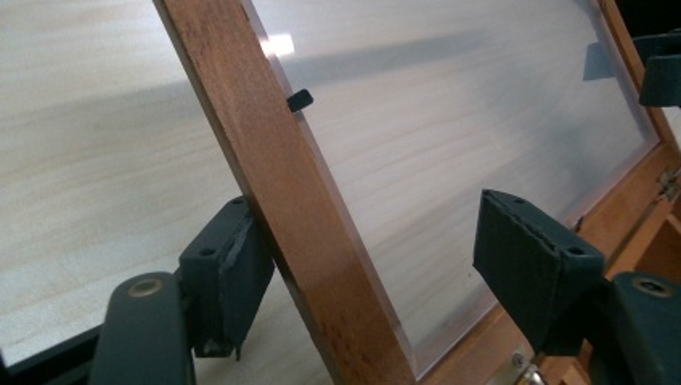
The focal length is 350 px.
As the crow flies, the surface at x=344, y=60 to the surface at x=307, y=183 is 6 inches.
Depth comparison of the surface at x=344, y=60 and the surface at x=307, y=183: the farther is the surface at x=344, y=60.
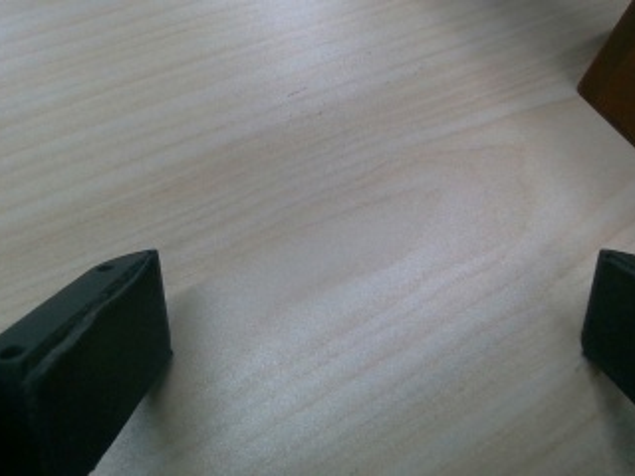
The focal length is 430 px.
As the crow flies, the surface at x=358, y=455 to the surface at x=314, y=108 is 4 inches.
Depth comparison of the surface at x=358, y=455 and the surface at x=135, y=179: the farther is the surface at x=135, y=179.
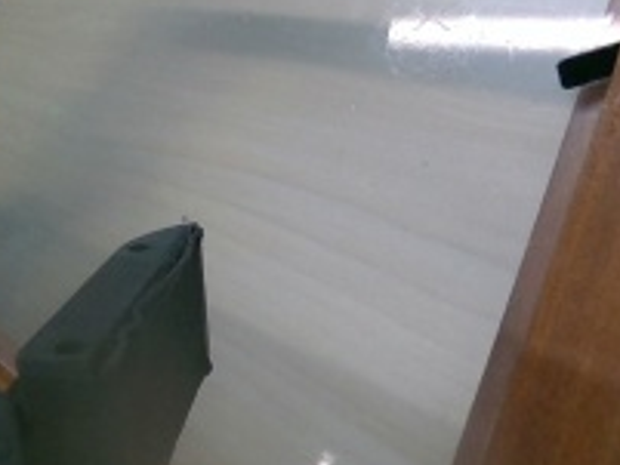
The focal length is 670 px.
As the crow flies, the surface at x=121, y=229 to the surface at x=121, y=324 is 4 inches.
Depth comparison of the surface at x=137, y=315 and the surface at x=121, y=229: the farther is the surface at x=121, y=229.
